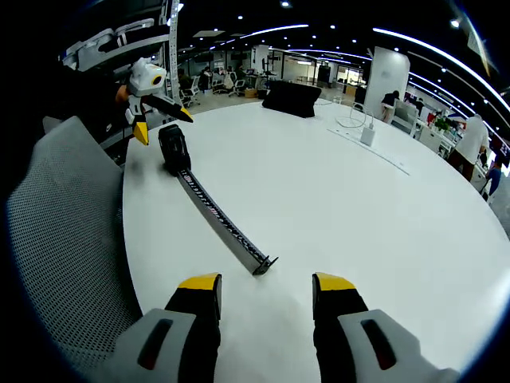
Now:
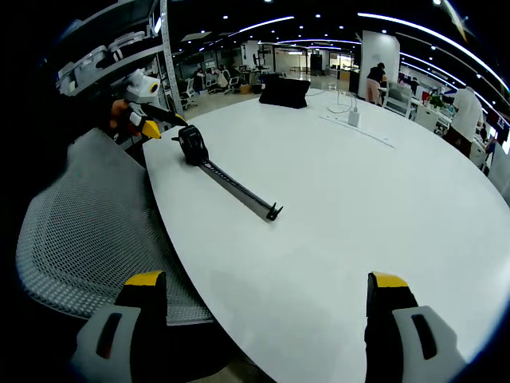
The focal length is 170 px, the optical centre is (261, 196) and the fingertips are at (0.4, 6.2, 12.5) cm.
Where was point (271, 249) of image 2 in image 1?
[253, 314]
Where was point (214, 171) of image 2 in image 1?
[193, 188]
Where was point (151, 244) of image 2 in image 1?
[108, 263]
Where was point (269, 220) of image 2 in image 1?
[258, 274]
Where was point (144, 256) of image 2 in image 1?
[98, 276]
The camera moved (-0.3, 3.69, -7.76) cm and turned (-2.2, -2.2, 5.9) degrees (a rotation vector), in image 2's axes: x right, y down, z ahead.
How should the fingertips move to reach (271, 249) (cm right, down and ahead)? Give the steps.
Match in image 1: (253, 314)
Lens distortion: too large to triangulate
Depth by eye ≈ 21.3 cm
Right of the camera ≈ 1.3 cm
Down from the camera ≈ 6.9 cm
Offset = (right, down, depth) − fingertips = (1.3, 6.9, 21.3) − (0.4, 6.2, 12.5) = (0.9, 0.7, 8.8) cm
Between the fingers? no
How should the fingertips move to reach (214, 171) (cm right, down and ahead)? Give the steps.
Match in image 1: (193, 188)
Lens distortion: small
Without the rotation = (193, 188) rotated by (2.2, 2.2, -5.9) degrees = (200, 188)
Parallax in y = 188 − 171 = 17 px
Pixels from centre = 188 − 196 = -8 px
Depth = (focal length × move down − pixels from centre × move ahead) ÷ parallax = (170 × 3.69 − (-8) × (-7.76)) ÷ 17 = (627.3 − 62.08) ÷ 17 = 565.22 ÷ 17 = 33.2 cm
Right of the camera ≈ -9.4 cm
Down from the camera ≈ -4.9 cm
Offset = (right, down, depth) − fingertips = (-9.4, -4.9, 33.2) − (0.4, 6.2, 12.5) = (-9.8, -11.1, 20.7) cm
Between the fingers? no
